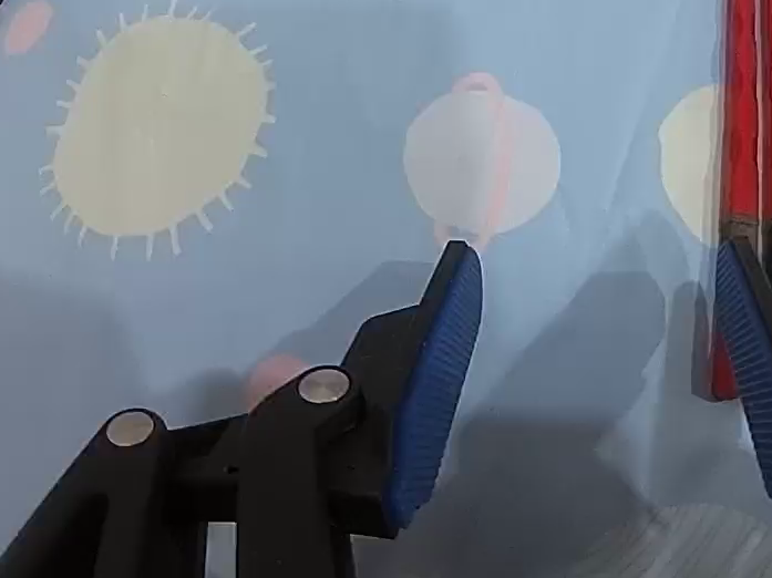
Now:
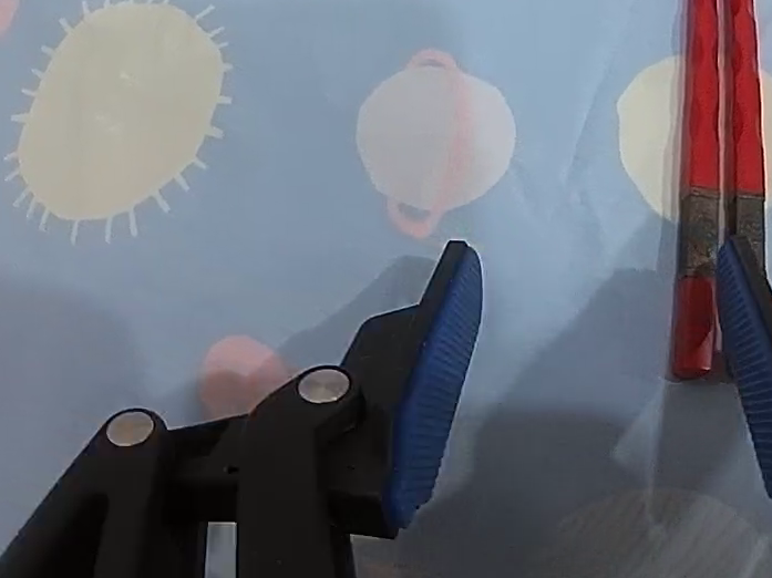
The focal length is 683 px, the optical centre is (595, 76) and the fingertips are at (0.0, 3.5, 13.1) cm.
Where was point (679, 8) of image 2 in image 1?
[718, 37]
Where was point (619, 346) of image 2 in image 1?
[658, 367]
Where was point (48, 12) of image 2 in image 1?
[83, 23]
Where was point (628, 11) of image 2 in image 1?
[667, 39]
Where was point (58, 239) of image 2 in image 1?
[96, 254]
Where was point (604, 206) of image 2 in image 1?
[646, 232]
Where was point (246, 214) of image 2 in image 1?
[290, 233]
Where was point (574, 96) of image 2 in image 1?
[616, 124]
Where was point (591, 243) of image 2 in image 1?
[633, 268]
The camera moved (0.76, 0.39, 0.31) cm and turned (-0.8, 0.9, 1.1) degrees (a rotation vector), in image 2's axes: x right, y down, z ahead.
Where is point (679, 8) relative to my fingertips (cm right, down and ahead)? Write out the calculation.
Match in image 1: (718, 37)
Lens distortion: small
With the camera's turn undone = (718, 37) rotated by (0.8, -0.9, -1.1) degrees = (706, 25)
Disparity in x = 706 − 679 = 27 px
Pixels from centre = 706 − 595 = 111 px
Depth = (focal length × move right − pixels from centre × move ahead) / disparity = (683 × 0.76 − 111 × 0.31) / 27 = (519.08 − 34.41) / 27 = 484.67 / 27 = 18.0 cm
Right of the camera = (x − centre x) × depth / focal length = (679 − 595) × 18.0 / 683 = 2.2 cm
Down from the camera = (y − centre y) × depth / focal length = (8 − 76) × 18.0 / 683 = -1.8 cm
Offset = (right, down, depth) − fingertips = (2.2, -1.8, 18.0) − (0.0, 3.5, 13.1) = (2.2, -5.3, 4.9) cm
Between the fingers? no
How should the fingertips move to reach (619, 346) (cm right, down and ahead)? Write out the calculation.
Match in image 1: (658, 367)
Lens distortion: too large to triangulate
Depth ≈ 12.6 cm
Right of the camera ≈ 0.5 cm
Down from the camera ≈ 5.3 cm
Offset = (right, down, depth) − fingertips = (0.5, 5.3, 12.6) − (0.0, 3.5, 13.1) = (0.5, 1.8, -0.5) cm
Between the fingers? maybe
